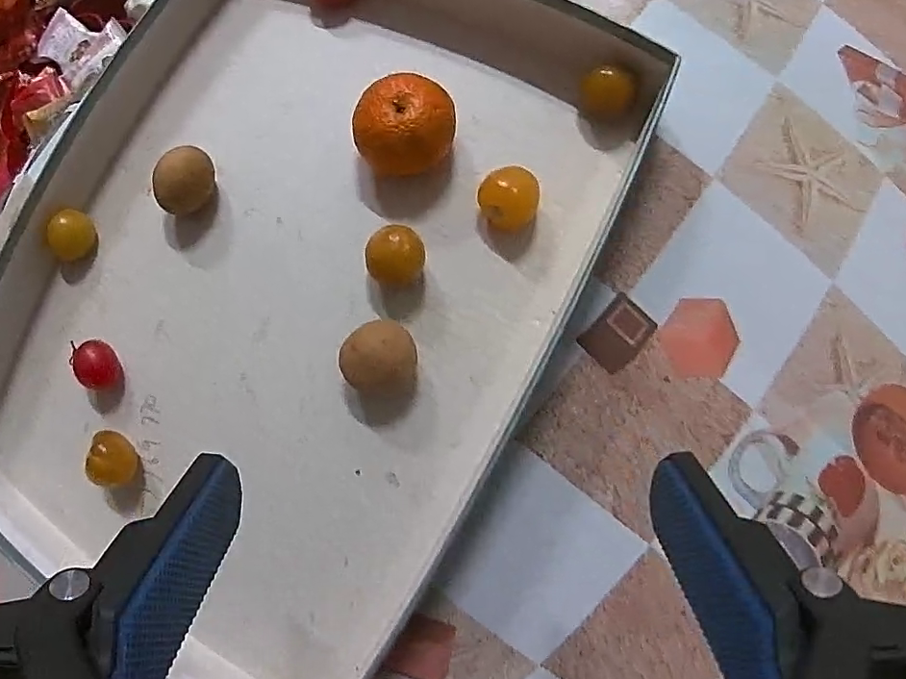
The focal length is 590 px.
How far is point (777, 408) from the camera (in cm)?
19.7
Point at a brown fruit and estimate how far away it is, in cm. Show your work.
Position in the image: (380, 348)
Edges: (339, 355), (416, 355)
Span in pixels = 416 - 339 = 77 px
Real span: about 2.5 cm
Distance = focal length * real span / span in pixels = 590 * 2.5 / 77 = 19.2 cm
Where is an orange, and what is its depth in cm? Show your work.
Position in the image: (407, 118)
Edges: (352, 124), (455, 124)
Span in pixels = 455 - 352 = 103 px
Real span: about 3.6 cm
Distance = focal length * real span / span in pixels = 590 * 3.6 / 103 = 20.6 cm
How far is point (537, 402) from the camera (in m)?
0.207
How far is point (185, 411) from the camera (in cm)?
20.9
